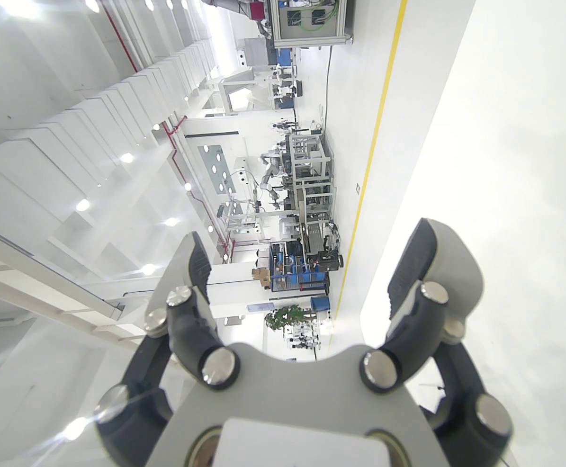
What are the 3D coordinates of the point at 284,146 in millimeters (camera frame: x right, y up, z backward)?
(65, 1990, -4637)

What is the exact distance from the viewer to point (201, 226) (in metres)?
7.833

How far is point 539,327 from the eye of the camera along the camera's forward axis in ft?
0.611

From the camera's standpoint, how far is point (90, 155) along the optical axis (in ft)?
12.445

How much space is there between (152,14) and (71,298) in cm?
662.0

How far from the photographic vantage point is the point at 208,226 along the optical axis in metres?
8.384

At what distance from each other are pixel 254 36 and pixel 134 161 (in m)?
5.190

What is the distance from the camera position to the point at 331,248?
15.872 feet

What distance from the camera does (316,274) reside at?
238.06 inches

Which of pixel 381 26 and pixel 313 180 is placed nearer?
pixel 381 26

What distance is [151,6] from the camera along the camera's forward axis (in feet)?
16.598

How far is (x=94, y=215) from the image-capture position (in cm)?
458.1

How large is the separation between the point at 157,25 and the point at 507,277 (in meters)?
8.139

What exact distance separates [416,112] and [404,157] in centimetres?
33.2

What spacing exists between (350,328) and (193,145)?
7.465 meters

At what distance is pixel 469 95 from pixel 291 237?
4773 mm

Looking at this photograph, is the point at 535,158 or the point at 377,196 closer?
the point at 535,158

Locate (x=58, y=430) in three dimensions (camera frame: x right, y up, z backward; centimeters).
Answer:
(-378.6, -332.8, -416.7)

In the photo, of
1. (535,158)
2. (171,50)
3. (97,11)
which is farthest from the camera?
(171,50)

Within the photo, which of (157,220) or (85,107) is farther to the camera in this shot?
(157,220)

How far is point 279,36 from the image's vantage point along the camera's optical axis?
2218mm

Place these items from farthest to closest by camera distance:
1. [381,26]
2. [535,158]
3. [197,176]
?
[197,176]
[381,26]
[535,158]

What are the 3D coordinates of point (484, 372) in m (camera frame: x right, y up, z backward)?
(0.257, -0.176, -0.260)
